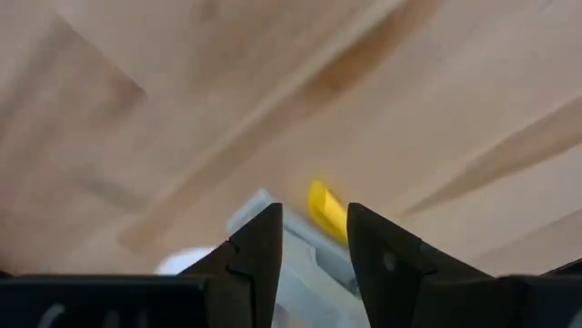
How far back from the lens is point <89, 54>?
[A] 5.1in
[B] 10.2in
A
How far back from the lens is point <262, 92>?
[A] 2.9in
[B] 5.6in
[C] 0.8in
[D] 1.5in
B
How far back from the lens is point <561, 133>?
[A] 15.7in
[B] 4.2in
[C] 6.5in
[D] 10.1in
C
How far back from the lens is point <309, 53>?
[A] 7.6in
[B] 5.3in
B
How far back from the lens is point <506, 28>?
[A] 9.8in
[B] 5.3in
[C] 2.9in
B
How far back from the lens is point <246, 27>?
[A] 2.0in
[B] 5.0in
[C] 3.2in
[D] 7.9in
B
